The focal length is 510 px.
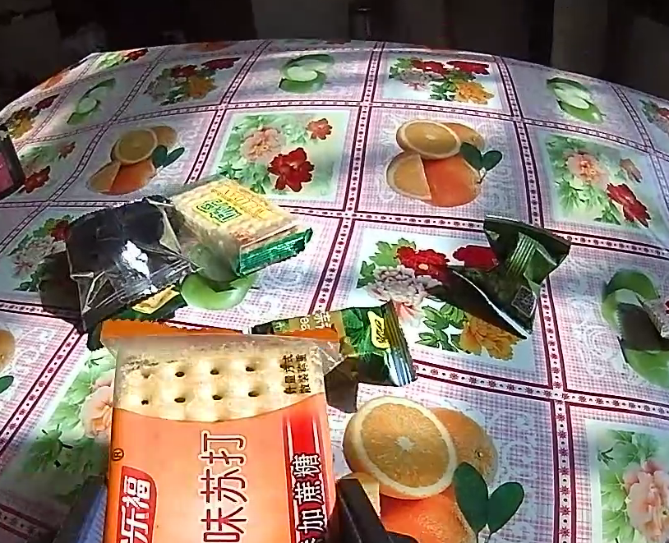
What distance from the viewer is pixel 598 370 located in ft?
0.766

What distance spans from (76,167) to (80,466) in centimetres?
32.6

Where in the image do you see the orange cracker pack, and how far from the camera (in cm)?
(219, 529), 9.3 cm

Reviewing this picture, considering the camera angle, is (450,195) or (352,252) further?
(450,195)

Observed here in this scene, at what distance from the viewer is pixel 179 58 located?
1.730 ft

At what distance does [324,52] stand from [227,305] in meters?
0.338

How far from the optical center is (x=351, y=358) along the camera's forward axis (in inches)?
8.09

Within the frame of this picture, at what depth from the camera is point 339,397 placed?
0.217 m

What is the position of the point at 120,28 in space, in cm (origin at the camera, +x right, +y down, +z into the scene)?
(-102.3, -132.7, 226.8)

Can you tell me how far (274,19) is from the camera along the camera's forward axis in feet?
7.392

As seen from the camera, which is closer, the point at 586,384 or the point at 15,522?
the point at 15,522

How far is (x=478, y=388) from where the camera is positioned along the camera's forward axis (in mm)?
225

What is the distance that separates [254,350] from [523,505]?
5.11 inches

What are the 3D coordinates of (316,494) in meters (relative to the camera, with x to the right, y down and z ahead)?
(-0.003, 0.048, 0.104)

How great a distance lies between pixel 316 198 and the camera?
1.148 ft

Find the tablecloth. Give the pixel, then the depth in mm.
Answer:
[539, 363], 237 mm

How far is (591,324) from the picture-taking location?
26.1cm

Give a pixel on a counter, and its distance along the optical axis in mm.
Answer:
(638, 363), 237 mm

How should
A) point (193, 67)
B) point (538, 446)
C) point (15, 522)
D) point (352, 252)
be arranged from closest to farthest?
point (15, 522) → point (538, 446) → point (352, 252) → point (193, 67)

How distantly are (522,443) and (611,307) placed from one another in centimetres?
12.4
